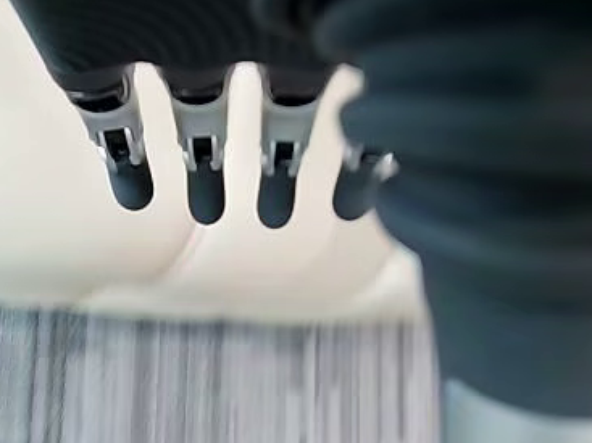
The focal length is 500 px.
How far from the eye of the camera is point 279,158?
0.556ft

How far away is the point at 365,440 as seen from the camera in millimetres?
909

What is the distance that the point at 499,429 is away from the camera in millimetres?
68

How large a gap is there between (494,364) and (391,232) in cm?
2.3

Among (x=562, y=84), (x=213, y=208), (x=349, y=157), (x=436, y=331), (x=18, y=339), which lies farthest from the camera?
(x=18, y=339)

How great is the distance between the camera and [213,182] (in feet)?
0.625

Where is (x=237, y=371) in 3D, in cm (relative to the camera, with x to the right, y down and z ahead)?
(-9.1, 23.3, 75.7)

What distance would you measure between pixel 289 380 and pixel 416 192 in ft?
2.615

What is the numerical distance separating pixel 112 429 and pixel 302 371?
0.331 meters

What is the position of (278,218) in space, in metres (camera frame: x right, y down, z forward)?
(-0.007, -0.001, 0.194)

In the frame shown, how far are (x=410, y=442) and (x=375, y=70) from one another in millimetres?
1059

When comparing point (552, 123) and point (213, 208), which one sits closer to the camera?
point (552, 123)

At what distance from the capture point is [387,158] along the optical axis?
0.132 m

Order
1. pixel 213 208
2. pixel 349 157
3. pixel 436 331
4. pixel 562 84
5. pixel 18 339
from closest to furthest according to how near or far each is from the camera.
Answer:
pixel 562 84 → pixel 436 331 → pixel 349 157 → pixel 213 208 → pixel 18 339

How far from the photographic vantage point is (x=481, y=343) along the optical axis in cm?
6.5

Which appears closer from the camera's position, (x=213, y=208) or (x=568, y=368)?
(x=568, y=368)

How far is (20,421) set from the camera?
0.556 m

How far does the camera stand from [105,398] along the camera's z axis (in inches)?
24.49

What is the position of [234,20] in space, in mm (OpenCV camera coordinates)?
(-9, -30, 82)

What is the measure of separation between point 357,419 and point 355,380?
7.3 centimetres

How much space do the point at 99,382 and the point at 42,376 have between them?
6.9cm

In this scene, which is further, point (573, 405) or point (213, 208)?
point (213, 208)

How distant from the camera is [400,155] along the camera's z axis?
0.068 metres
